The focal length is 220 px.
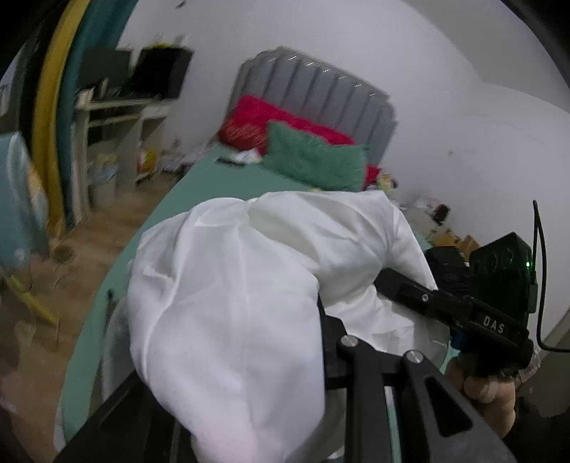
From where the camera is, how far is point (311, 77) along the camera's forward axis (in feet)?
4.783

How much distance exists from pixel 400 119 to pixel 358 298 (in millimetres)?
2386

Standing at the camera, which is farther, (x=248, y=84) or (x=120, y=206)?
(x=248, y=84)

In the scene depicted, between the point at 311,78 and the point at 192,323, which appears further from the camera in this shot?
the point at 311,78

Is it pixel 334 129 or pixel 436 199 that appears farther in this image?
pixel 436 199

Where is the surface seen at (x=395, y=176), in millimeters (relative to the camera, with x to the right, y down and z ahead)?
(1281, -753, 2171)

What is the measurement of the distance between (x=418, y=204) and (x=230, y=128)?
89.97 inches

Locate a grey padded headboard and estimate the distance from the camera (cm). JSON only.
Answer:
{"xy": [320, 92], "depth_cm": 154.7}

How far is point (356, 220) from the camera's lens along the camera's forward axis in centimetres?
11.8

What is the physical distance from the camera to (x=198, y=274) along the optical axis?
78 millimetres

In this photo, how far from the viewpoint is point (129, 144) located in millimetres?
1192

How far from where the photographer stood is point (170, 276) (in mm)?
77

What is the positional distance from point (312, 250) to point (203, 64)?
2.065m

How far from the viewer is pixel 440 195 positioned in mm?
2355

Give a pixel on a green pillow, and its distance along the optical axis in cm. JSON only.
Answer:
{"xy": [313, 160], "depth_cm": 126.0}

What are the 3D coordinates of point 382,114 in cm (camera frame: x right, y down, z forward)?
(94.7, -122.6, 166.3)

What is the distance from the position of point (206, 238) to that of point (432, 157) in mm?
2860

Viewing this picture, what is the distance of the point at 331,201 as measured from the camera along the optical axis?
11.9cm

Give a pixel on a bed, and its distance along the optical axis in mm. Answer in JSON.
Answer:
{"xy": [228, 185], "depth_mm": 883}

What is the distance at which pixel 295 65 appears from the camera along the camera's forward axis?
4.536 ft
